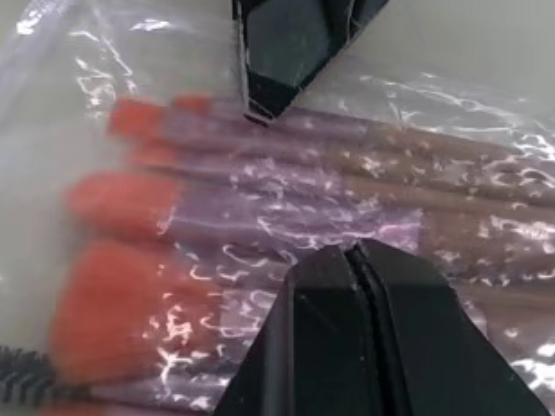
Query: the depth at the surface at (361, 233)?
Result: 12.0 centimetres
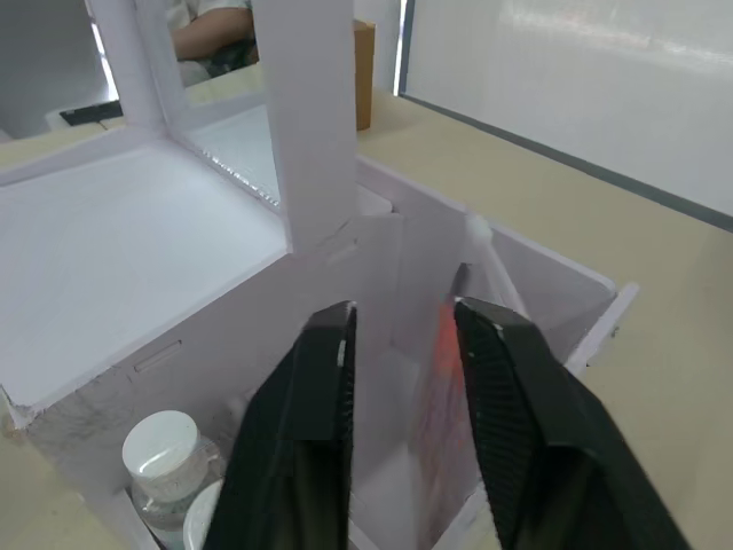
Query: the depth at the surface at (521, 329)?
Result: 7.6 centimetres
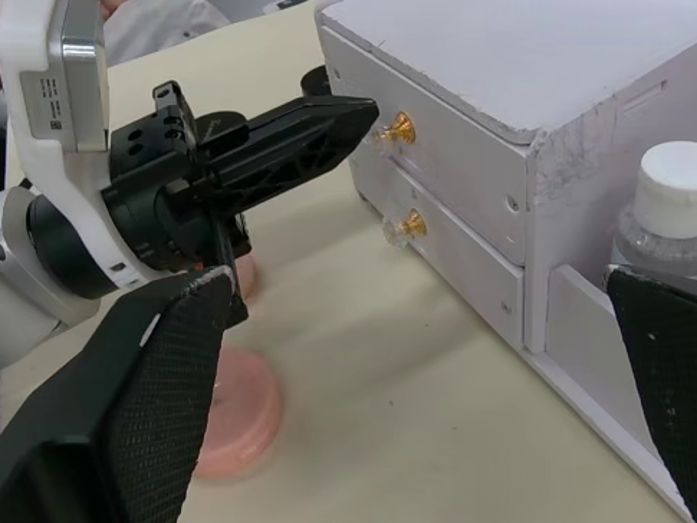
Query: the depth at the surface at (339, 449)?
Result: 23.9 centimetres
